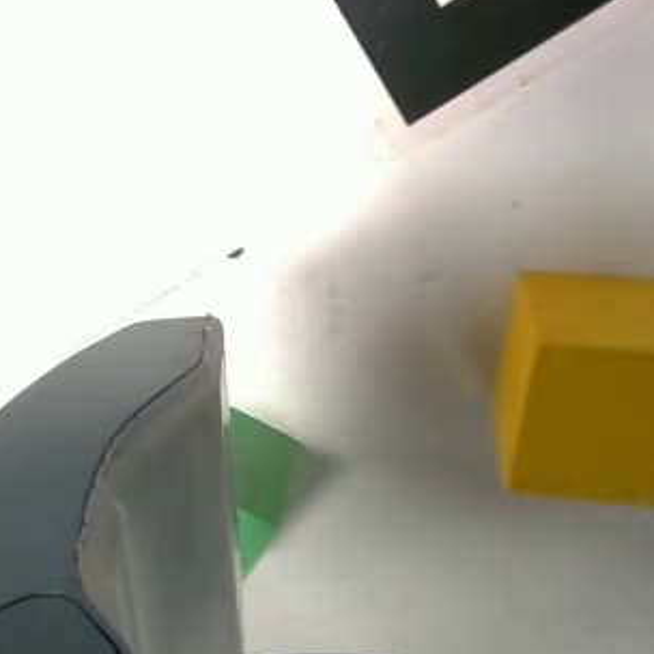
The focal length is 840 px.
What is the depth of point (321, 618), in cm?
28.0
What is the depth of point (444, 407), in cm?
23.0
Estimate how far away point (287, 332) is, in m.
0.227
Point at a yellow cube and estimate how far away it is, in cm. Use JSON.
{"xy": [618, 375], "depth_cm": 17.2}
